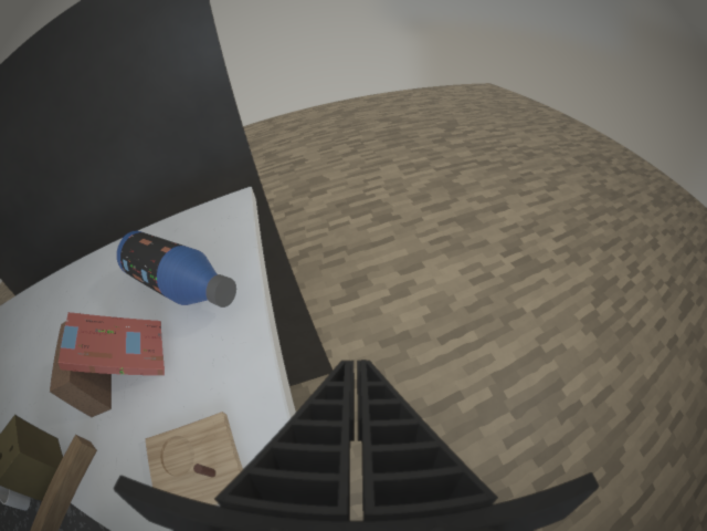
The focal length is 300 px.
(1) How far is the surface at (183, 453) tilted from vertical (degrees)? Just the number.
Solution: 90
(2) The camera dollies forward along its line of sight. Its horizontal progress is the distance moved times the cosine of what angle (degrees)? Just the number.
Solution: 45
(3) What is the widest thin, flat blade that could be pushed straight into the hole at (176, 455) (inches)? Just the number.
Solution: 1.4
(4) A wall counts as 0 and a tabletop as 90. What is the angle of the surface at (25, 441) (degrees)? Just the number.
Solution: 0
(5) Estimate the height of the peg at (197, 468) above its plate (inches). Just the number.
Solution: 0.8
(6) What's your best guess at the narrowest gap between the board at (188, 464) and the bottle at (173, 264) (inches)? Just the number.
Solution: 3.9
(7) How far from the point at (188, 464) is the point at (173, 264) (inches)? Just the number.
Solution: 7.4
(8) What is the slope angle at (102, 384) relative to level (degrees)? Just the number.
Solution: 90
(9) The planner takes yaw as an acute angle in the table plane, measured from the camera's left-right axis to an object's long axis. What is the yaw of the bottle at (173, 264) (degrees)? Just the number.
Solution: 24
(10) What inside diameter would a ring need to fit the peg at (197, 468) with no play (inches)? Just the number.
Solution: 0.3
